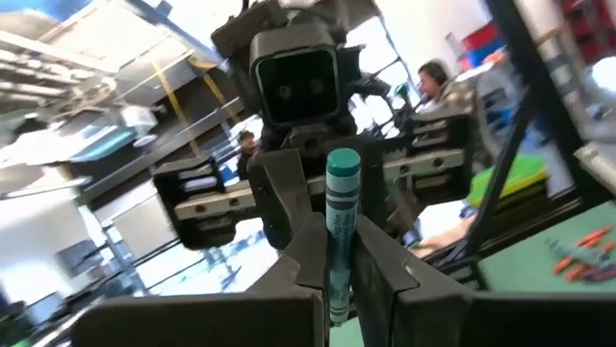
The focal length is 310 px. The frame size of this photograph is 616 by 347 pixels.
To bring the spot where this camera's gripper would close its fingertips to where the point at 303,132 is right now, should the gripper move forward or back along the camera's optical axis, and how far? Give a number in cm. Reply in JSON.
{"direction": "forward", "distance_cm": 8.9}

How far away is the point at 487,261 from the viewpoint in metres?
0.549

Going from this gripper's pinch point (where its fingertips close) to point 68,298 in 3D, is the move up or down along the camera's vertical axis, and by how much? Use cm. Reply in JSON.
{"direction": "down", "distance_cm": 112.4}

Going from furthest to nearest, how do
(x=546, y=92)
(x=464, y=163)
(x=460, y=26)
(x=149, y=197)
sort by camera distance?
(x=149, y=197)
(x=460, y=26)
(x=546, y=92)
(x=464, y=163)

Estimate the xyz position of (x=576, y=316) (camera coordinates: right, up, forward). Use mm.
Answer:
(31, -16, 36)

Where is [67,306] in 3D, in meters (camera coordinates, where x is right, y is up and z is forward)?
(-2.297, -1.208, 2.911)

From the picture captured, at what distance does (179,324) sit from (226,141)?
4.075 m

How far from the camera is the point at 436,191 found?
0.207 metres

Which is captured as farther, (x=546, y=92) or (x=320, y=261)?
(x=546, y=92)

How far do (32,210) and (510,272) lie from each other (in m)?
4.319

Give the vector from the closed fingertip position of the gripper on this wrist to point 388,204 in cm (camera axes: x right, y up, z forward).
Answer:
(3.6, 0.3, 7.9)

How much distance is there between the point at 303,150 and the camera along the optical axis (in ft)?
0.627

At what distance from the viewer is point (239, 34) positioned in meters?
0.226

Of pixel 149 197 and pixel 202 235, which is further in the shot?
pixel 149 197

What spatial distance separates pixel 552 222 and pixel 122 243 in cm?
417.6

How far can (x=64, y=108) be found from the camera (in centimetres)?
295.4

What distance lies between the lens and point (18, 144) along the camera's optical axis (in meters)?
2.885

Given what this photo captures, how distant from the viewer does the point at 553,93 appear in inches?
19.68

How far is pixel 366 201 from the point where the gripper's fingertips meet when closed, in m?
0.077

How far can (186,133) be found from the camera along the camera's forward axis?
3.956 meters

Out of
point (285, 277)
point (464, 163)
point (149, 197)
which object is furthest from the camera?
point (149, 197)

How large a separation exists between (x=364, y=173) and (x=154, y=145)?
14.110ft

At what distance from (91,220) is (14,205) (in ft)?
2.355

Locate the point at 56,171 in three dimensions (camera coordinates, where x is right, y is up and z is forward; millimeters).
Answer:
(-2995, 79, 3624)

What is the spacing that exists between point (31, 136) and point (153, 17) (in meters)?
2.102

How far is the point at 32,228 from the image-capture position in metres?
3.197

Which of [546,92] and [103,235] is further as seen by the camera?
[103,235]
